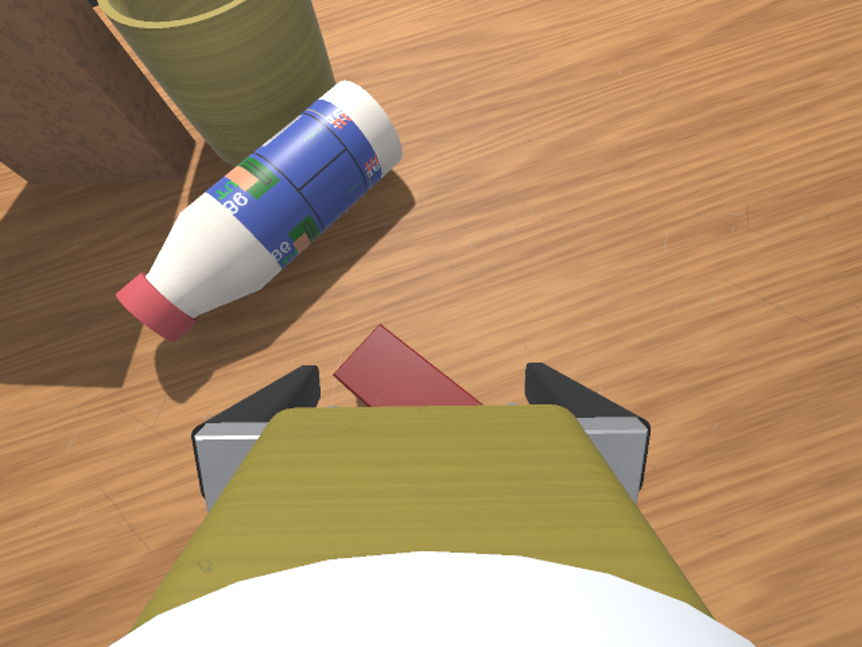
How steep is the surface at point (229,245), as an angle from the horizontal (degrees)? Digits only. 44
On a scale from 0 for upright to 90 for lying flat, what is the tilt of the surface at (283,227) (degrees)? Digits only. 24
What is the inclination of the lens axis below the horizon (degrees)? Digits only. 66
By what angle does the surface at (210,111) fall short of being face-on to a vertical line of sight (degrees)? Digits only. 88
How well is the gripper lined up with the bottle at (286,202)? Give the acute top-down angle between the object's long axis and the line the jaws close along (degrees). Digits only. 47
